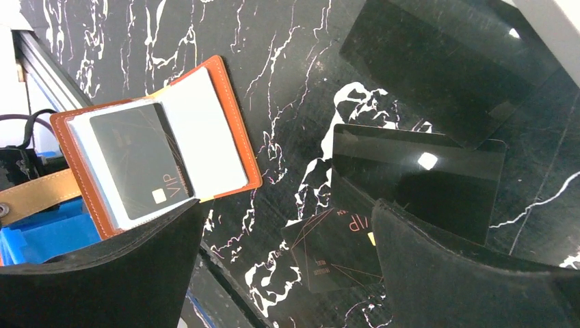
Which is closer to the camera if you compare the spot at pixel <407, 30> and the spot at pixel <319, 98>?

Looking at the spot at pixel <407, 30> and the spot at pixel <319, 98>, what sits nearer the lens is the spot at pixel <407, 30>.

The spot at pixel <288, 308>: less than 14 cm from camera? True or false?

false

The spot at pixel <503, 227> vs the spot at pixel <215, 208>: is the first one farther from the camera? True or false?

false

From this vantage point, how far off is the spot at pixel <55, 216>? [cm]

The camera sees the spot at pixel <55, 216> at a depth of 47.0 cm.

